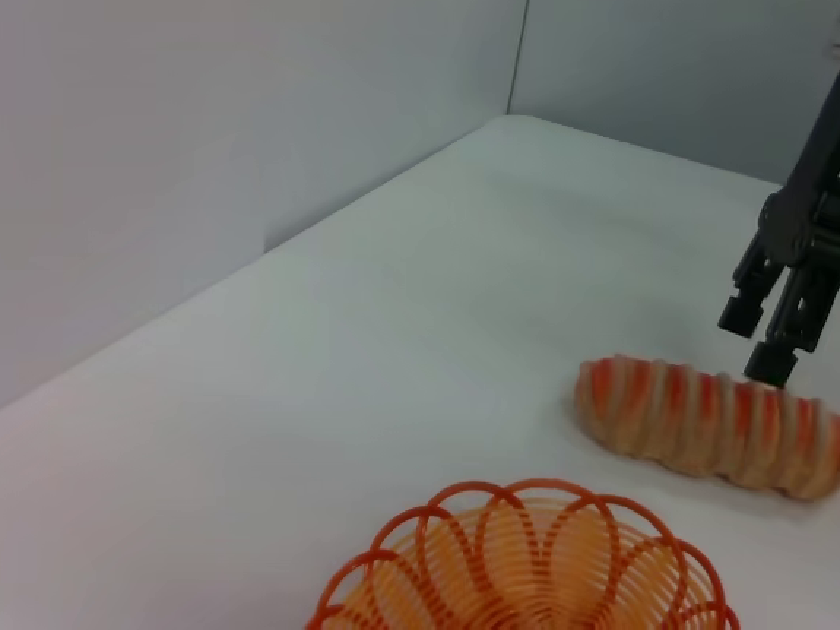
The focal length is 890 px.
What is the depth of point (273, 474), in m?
0.41
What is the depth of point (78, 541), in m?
0.37
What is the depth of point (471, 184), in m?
0.72
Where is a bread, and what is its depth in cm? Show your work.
Position in the image: (718, 424)
Edges: (705, 476), (728, 377)
Apparent size = √((728 - 705)² + (476 - 377)²) = 102 px
Physical size ≈ 5.2 cm
Depth = focal length × physical size / apparent size = 890 × 5.2 / 102 = 45.4 cm
